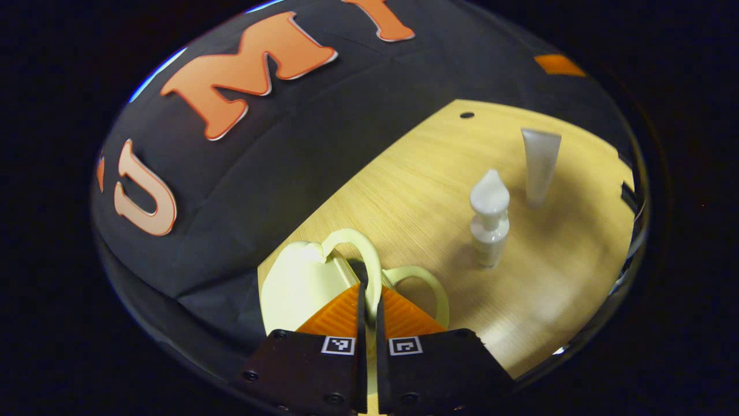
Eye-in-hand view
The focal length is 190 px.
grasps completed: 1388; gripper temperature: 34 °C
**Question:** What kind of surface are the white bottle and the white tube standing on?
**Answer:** A light wooden tabletop

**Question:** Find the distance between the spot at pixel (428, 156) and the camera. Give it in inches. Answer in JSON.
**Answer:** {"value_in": 16.6}

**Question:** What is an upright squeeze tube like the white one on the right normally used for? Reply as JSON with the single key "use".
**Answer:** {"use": "holding and dispensing a cream, gel or paste"}

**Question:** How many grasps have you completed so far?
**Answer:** 1388 grasps

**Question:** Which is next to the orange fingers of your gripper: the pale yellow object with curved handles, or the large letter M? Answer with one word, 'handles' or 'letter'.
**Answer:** handles

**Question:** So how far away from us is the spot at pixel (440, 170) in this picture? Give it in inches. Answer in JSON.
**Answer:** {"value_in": 14.7}

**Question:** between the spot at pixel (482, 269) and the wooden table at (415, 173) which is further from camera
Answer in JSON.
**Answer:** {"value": "wooden table at (415, 173)"}

